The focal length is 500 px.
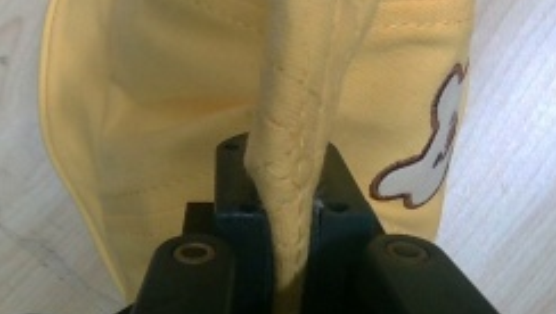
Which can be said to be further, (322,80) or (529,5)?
(529,5)

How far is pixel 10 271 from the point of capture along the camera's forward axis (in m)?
0.230

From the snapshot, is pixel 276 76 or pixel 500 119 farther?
pixel 500 119

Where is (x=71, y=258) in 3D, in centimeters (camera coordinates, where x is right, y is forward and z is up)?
(-9.9, 22.9, -4.9)

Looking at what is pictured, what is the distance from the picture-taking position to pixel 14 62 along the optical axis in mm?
224

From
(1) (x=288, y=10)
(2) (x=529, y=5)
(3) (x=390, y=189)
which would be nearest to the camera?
(1) (x=288, y=10)

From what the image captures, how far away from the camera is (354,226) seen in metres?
0.082

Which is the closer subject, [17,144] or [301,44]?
[301,44]

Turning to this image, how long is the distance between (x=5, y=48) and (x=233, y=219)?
198mm

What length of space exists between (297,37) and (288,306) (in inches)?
1.75

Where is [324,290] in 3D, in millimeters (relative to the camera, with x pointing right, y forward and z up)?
(8, 84, -22)

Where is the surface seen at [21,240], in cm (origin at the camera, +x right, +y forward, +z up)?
(-12.5, 22.9, -4.1)

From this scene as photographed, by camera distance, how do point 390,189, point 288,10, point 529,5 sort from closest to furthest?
point 288,10 → point 390,189 → point 529,5

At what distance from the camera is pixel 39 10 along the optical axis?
0.727 ft

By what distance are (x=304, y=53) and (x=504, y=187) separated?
0.169 metres

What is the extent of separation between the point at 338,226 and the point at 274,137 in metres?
0.018

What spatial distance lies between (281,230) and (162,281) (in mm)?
23

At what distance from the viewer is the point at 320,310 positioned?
0.085 meters

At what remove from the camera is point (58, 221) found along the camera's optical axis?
0.228 m

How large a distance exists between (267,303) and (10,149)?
0.636ft

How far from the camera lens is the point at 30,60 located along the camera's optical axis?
8.80 inches

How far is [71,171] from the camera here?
0.715 ft

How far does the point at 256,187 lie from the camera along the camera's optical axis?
0.278 ft
